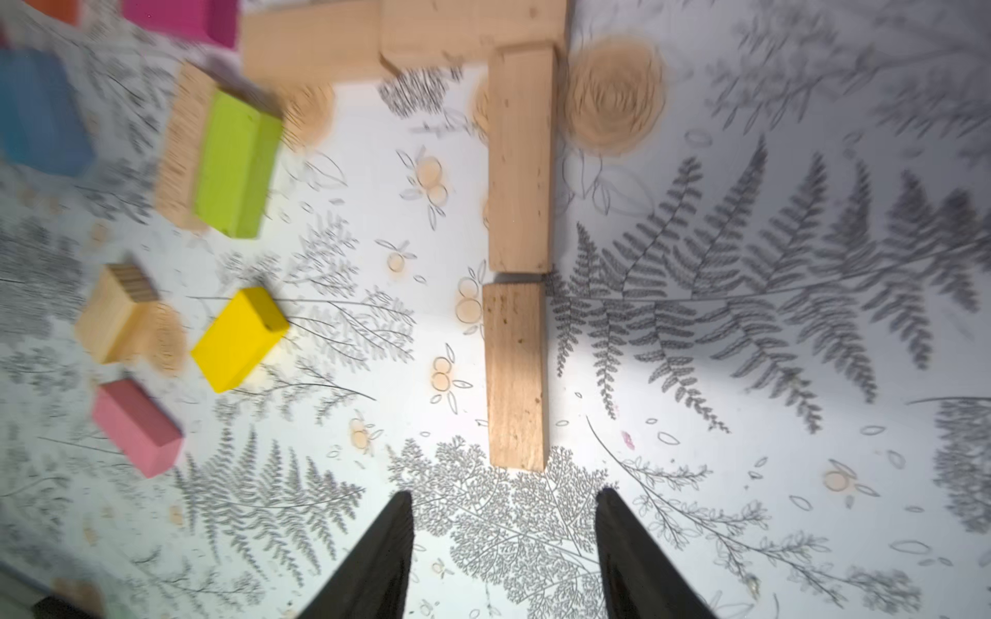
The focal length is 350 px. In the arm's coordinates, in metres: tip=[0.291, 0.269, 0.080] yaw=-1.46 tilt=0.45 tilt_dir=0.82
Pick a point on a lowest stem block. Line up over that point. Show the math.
Lowest stem block: at (516, 375)
Spot straight below the gripper: (540, 425)
Offset right in the image ≈ -0.010 m
Offset up in the image ≈ 0.019 m
Image right, in the arm's axes = (cos(yaw), sin(yaw)) = (cos(-1.46), sin(-1.46)) = (0.111, -0.994)
Image up, in the arm's axes = (-sin(yaw), cos(yaw)) = (0.994, 0.111)
Move = offset right × image right + offset up × image up = -0.010 × (0.111, -0.994) + 0.019 × (0.994, 0.111) = (0.018, 0.012) m
New position = tip + move = (0.291, 0.269) + (0.018, 0.012) = (0.309, 0.281) m
Distance to move = √(0.018² + 0.012²) = 0.022 m
Lined up before moving (within 0.02 m)? 0.022 ≥ 0.02, so no
